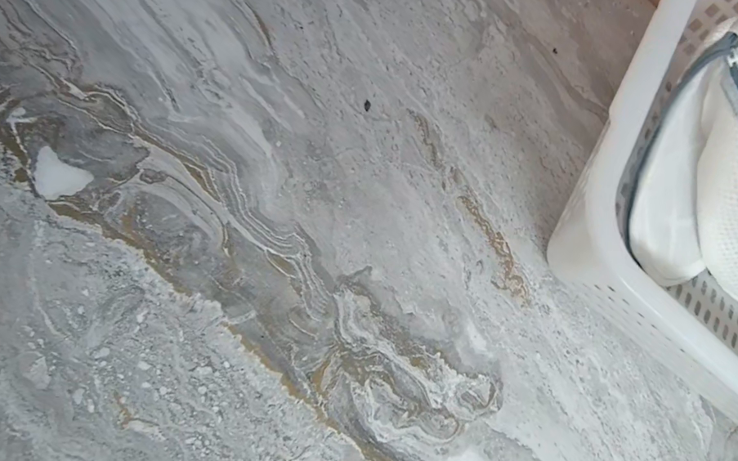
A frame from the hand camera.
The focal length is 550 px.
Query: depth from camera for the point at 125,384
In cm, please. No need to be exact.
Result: It's roughly 25 centimeters from the lens.
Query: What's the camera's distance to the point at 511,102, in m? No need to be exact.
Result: 0.33 meters, roughly.
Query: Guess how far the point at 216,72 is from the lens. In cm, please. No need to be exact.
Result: About 29 centimeters from the camera.
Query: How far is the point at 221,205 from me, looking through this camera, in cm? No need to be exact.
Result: It's about 28 centimeters away.
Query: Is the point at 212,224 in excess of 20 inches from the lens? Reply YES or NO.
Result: NO
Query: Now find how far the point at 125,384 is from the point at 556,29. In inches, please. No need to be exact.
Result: 12 inches or so.
